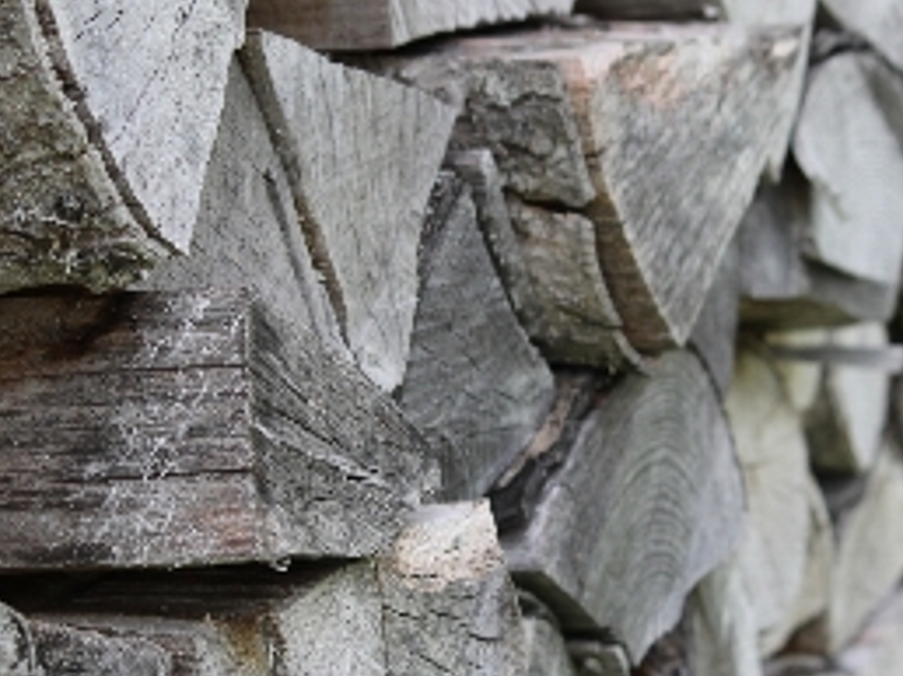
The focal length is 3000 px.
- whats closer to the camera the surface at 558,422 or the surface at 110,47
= surface at 110,47
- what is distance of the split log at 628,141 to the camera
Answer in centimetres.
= 121.1
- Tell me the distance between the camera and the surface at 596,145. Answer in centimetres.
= 118.9
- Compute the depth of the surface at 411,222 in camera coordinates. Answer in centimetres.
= 114.2
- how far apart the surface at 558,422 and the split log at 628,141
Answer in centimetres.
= 13.9
